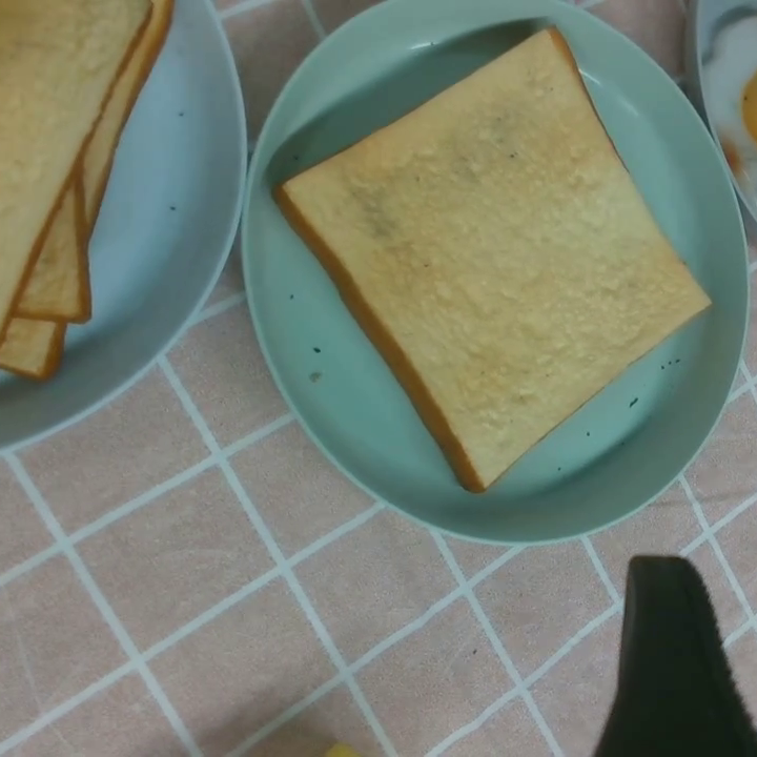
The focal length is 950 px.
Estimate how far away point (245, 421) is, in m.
0.290
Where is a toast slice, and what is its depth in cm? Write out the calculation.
Position in the image: (472, 222)
Opposite edges: (414, 110), (586, 400)
Size in pixels = √((586 - 414)² + (400 - 110)²) = 337 px
True size ≈ 11.1 cm
Depth = focal length × true size / size in pixels = 950 × 11.1 / 337 = 31.3 cm
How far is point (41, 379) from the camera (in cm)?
25.7
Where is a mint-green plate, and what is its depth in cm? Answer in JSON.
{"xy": [416, 43], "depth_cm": 31.8}
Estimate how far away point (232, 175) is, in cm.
27.8
